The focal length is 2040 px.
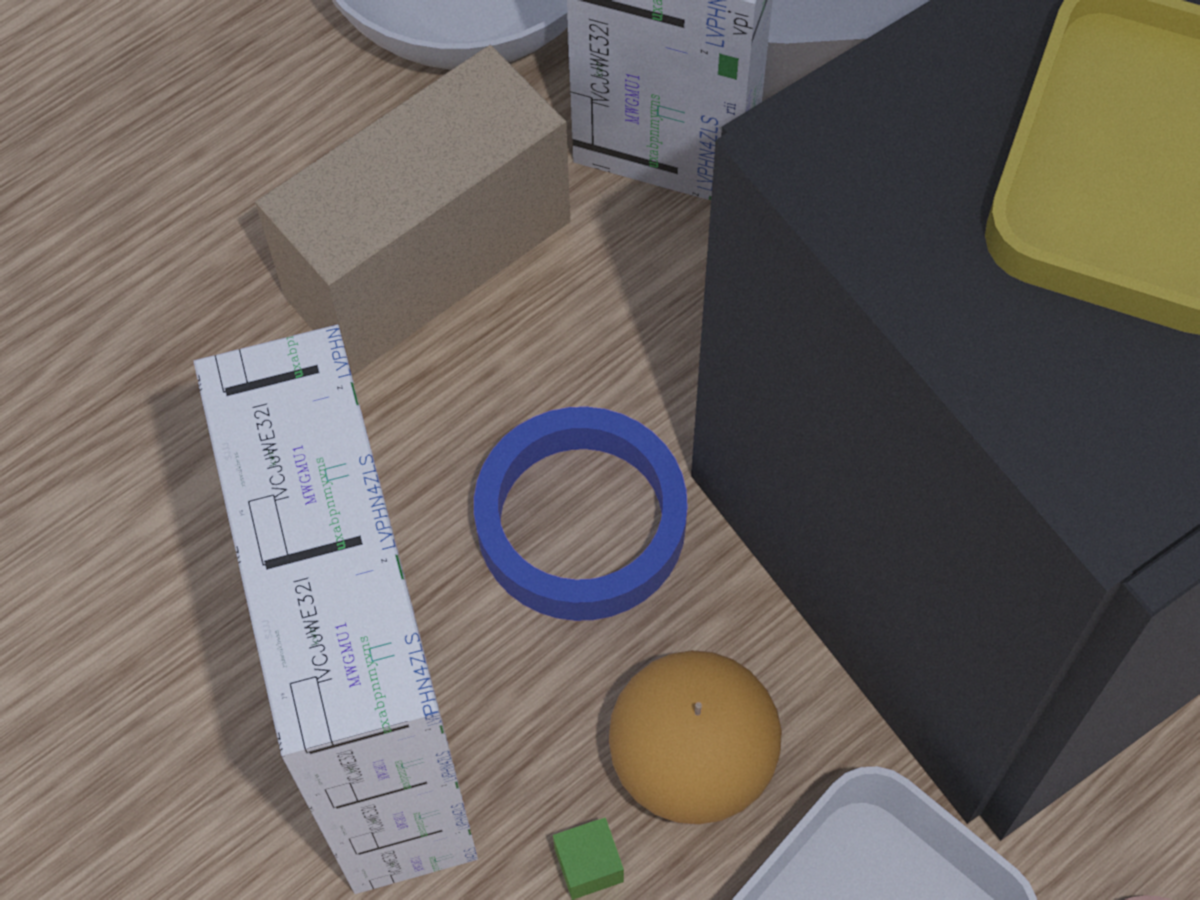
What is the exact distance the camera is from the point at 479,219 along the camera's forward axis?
959mm

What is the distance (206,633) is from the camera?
93.5 centimetres

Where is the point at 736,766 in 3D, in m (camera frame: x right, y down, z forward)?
(0.057, 0.131, 0.845)

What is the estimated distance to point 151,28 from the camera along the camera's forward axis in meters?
1.080

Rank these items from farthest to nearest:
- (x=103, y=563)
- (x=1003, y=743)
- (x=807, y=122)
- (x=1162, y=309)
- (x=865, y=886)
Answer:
(x=103, y=563) → (x=865, y=886) → (x=1003, y=743) → (x=807, y=122) → (x=1162, y=309)

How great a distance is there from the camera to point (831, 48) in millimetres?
991

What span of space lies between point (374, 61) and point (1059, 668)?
1.762ft

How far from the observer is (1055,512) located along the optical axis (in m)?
0.647

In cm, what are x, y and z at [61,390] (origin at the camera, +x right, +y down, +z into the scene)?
(-26.2, -2.9, 98.9)

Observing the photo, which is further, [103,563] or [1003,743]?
[103,563]

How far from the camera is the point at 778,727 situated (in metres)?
0.865

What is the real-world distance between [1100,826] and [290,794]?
1.172 ft

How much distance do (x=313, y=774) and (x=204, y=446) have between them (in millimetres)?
293

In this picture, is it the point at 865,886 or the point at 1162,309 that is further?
the point at 865,886

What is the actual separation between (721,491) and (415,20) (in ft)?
1.053

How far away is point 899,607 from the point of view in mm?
812

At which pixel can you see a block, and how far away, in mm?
(588, 858), 865 mm

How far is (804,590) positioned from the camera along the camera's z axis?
35.83 inches
